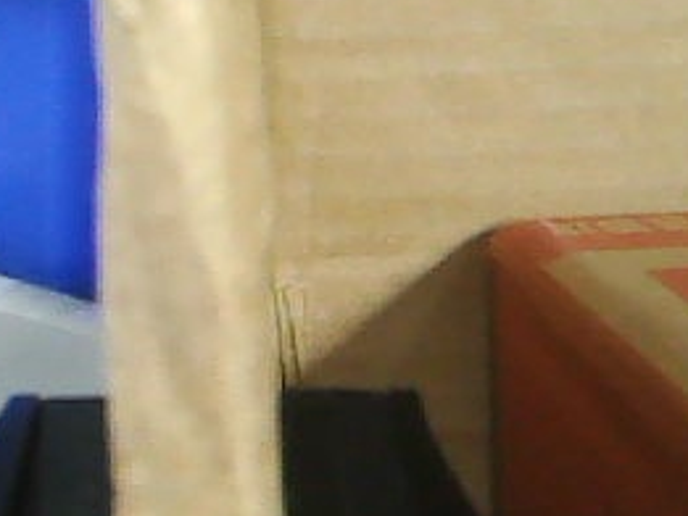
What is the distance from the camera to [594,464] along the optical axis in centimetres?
20.8

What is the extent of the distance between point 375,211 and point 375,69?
28mm

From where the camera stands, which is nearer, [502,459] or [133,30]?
[133,30]

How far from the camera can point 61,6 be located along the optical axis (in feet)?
1.37

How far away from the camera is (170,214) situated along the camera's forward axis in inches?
2.71

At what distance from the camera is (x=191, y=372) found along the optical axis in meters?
0.07

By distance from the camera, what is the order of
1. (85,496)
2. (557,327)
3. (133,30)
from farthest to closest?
(557,327) → (85,496) → (133,30)

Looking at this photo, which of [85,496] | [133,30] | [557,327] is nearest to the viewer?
[133,30]

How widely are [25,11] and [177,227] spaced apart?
37.7cm

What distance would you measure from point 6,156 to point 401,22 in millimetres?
252

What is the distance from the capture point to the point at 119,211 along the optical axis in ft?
0.23

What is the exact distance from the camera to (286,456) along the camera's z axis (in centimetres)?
9.9

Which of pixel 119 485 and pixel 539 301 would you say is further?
pixel 539 301

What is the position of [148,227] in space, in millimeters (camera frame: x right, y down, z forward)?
(-10, -2, 69)

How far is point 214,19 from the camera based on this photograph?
6.8 centimetres

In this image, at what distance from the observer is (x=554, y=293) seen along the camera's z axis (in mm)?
230

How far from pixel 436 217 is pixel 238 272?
0.19 m

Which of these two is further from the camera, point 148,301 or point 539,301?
point 539,301

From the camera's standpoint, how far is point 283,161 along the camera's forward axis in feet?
0.82

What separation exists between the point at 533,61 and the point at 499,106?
0.036 feet

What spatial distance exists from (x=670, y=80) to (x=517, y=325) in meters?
0.06

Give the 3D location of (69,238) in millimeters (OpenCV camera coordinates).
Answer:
(-102, -7, 481)

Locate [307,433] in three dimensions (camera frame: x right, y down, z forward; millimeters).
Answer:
(-3, 13, 102)
